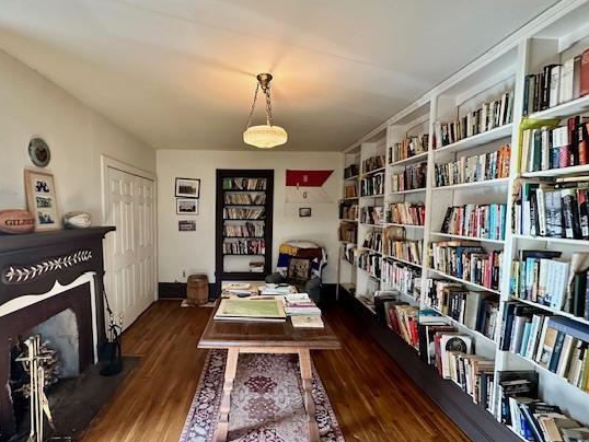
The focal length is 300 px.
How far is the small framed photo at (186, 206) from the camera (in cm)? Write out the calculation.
Opposite edges: (176, 206), (198, 206)
True size ≈ 35.4 cm
Size in pixels = 198 − 176 = 22 px
Distance = focal length × true size ÷ size in pixels = 300 × 35.4 ÷ 22 = 482.7 cm
